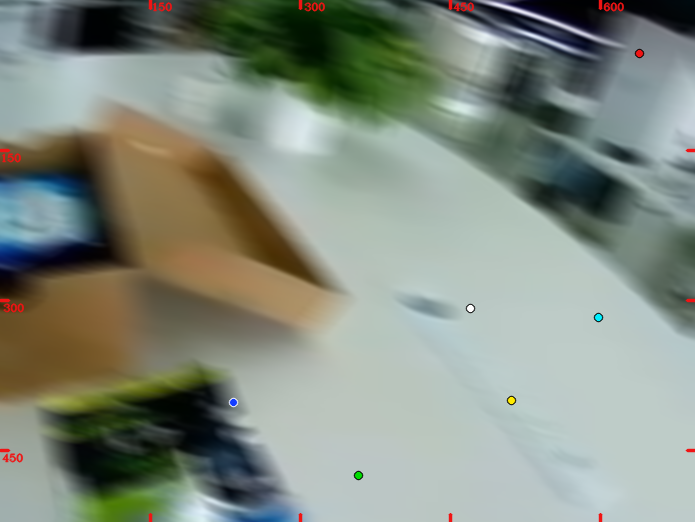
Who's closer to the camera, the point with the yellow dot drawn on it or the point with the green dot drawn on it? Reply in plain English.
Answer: The point with the green dot drawn on it is closer.
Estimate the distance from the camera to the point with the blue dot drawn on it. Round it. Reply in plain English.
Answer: Approximately 0.31m.
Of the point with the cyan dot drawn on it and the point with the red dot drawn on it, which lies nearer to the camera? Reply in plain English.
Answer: The point with the cyan dot drawn on it, I think.
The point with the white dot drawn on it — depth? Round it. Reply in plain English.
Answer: It's roughly 0.52m from the lens.
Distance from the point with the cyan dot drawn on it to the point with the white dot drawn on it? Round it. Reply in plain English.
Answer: Roughly 0.25m in a straight line.
